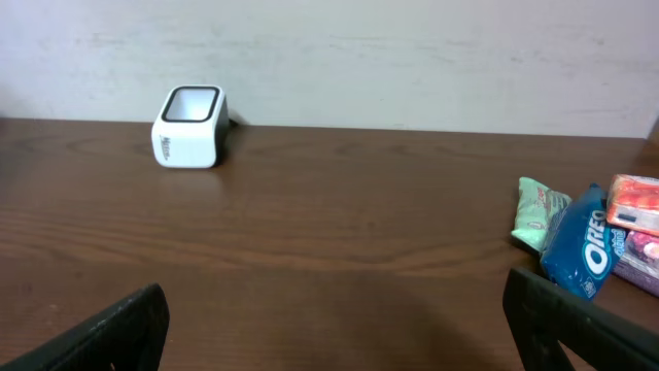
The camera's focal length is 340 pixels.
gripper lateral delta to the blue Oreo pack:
right 23.0 cm
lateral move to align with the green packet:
right 24.0 cm
